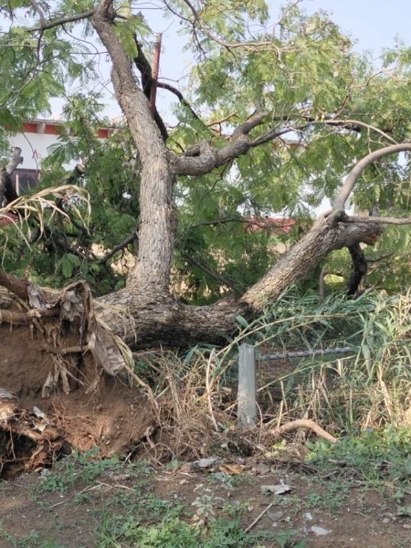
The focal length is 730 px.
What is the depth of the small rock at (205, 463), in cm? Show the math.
Opposite edges: (192, 466), (219, 460)
True size ≈ 16.3 cm
Size in the image = √((219 - 192)² + (466 - 460)²) = 28 px
Depth = focal length · true size / size in the image = 730 · 16.3 / 28 = 425.0 cm
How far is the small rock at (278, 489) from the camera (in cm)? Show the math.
Opposite edges: (261, 490), (292, 488)
True size ≈ 16.3 cm
Size in the image = √((292 - 261)² + (490 - 488)²) = 31 px
Depth = focal length · true size / size in the image = 730 · 16.3 / 31 = 383.8 cm
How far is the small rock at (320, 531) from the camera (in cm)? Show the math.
Opposite edges: (310, 527), (329, 533)
True size ≈ 9.8 cm
Size in the image = √((329 - 310)² + (533 - 527)²) = 20 px
Depth = focal length · true size / size in the image = 730 · 9.8 / 20 = 357.7 cm
